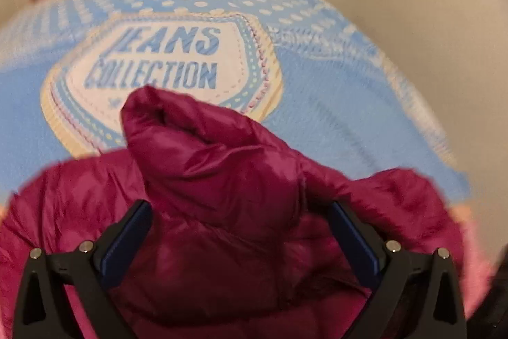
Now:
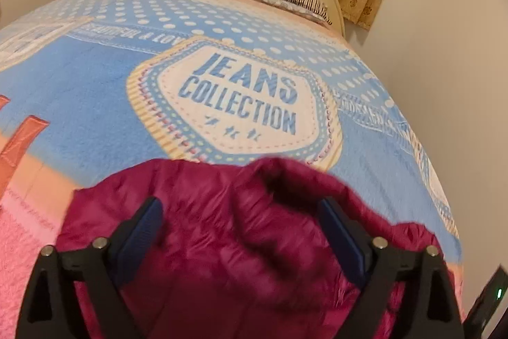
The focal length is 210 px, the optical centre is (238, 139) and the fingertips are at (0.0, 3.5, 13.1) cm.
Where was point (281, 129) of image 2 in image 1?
[197, 86]
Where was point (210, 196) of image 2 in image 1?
[91, 191]
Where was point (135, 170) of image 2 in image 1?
[28, 184]
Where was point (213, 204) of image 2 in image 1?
[94, 200]
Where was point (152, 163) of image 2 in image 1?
[42, 172]
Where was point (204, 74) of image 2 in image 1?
[111, 53]
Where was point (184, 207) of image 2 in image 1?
[66, 212]
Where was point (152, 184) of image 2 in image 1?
[42, 194]
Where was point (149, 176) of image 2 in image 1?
[40, 186]
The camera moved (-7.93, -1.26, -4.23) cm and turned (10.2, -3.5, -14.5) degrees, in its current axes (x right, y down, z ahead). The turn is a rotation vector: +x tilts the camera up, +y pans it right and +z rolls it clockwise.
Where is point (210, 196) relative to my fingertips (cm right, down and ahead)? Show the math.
In image 1: (91, 191)
Lens distortion: too large to triangulate
Depth ≈ 15.0 cm
Right of the camera = (x - centre x) × depth / focal length = (210 - 238) × 15.0 / 210 = -2.0 cm
Down from the camera = (y - centre y) × depth / focal length = (196 - 139) × 15.0 / 210 = 4.1 cm
From the fingertips = (right, down, depth) - fingertips = (-2.0, 4.1, 15.0) - (0.0, 3.5, 13.1) = (-2.0, 0.6, 1.9) cm
Between the fingers? no
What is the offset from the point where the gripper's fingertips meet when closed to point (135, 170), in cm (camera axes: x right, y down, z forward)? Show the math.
In image 1: (28, 184)
Lens distortion: too large to triangulate
Depth ≈ 14.1 cm
Right of the camera ≈ -7.6 cm
Down from the camera ≈ 2.3 cm
From the fingertips = (right, down, depth) - fingertips = (-7.6, 2.3, 14.1) - (0.0, 3.5, 13.1) = (-7.6, -1.2, 1.0) cm
Between the fingers? no
